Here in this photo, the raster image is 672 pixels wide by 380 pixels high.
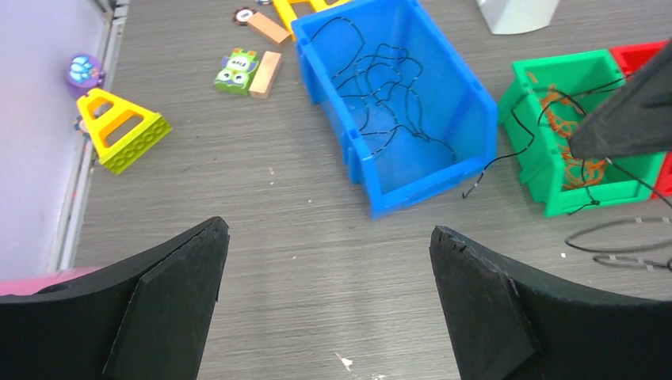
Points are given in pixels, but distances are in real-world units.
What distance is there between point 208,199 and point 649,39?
68.2cm

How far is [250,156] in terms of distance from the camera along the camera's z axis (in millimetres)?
459

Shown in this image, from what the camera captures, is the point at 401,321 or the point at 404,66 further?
the point at 404,66

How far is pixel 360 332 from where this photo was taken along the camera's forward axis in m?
0.37

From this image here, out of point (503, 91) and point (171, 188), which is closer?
point (171, 188)

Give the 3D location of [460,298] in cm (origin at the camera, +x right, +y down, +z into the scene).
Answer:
(4.2, 3.6, 11.4)

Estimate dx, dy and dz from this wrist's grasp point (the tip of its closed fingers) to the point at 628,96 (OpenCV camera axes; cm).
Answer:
(14.2, -6.4, 1.2)

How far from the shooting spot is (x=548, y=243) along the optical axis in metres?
0.40

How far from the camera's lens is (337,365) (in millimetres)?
360

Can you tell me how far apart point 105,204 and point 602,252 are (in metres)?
0.61

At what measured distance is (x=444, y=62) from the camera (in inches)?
15.10

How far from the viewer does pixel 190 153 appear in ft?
1.52

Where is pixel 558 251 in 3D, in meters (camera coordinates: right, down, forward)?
(0.260, 0.070, 0.397)

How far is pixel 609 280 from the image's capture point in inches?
15.08

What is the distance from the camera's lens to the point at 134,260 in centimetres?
9.6

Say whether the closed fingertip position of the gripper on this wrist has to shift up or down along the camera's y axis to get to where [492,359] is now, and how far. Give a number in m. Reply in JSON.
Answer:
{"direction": "down", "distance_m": 0.027}

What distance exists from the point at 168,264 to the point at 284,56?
0.48 metres

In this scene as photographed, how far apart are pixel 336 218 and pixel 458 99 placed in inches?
7.81

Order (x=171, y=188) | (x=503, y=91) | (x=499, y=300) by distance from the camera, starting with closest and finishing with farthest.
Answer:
1. (x=499, y=300)
2. (x=171, y=188)
3. (x=503, y=91)

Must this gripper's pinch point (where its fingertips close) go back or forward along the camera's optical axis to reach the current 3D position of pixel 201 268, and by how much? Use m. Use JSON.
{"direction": "back", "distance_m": 0.031}

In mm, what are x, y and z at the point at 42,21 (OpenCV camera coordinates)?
(-417, -241, 482)

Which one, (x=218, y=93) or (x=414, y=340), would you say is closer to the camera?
(x=414, y=340)

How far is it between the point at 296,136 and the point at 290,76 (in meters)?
0.10

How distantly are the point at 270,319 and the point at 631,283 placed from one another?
407mm

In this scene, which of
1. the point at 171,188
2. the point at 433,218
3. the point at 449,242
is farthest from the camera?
the point at 171,188

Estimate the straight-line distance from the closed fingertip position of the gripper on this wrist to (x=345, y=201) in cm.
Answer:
28.1

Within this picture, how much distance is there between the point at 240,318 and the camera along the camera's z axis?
0.38 m
